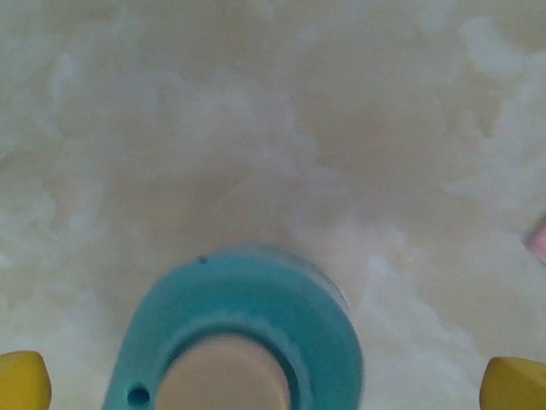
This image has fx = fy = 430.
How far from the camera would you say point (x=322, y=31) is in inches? 6.3 inches.
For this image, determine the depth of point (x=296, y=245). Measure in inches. 6.2 inches.
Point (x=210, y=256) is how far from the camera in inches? 3.8 inches.
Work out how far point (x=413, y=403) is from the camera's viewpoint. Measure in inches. 6.1 inches.
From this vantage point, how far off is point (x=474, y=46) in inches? 6.2 inches.
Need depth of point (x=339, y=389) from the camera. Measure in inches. 3.5 inches.
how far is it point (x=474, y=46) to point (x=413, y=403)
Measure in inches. 5.1 inches.
